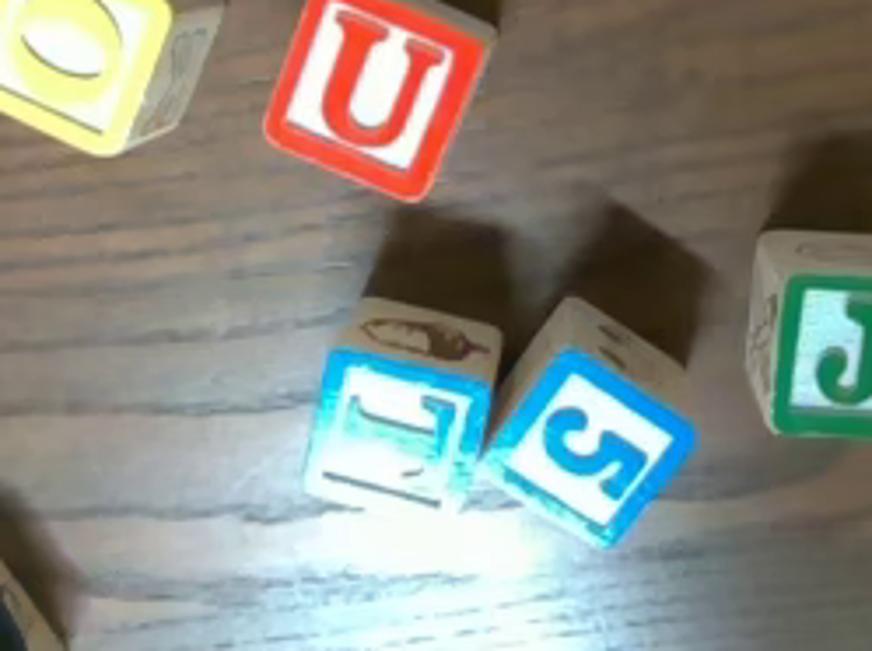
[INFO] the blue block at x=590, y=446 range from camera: 20.5 cm
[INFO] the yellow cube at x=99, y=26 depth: 18.9 cm
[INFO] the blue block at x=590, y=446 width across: 3.0 cm
